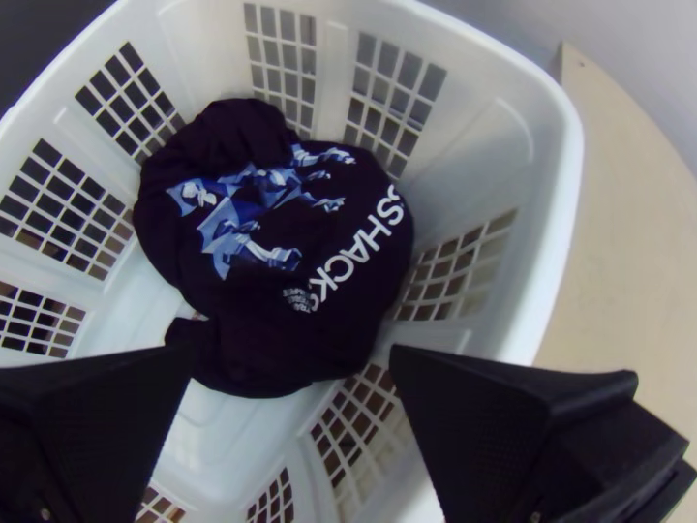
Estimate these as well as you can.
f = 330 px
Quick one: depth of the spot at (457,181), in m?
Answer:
Somewhere near 0.297 m.
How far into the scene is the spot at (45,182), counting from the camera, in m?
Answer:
That's 0.218 m.
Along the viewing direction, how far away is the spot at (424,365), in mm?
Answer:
Depth: 90 mm.
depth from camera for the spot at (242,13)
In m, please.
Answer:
Close to 0.254 m.
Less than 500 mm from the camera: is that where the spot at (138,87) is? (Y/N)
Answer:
Y
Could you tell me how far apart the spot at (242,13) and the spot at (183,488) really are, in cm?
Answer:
About 55.1 cm, straight-line.
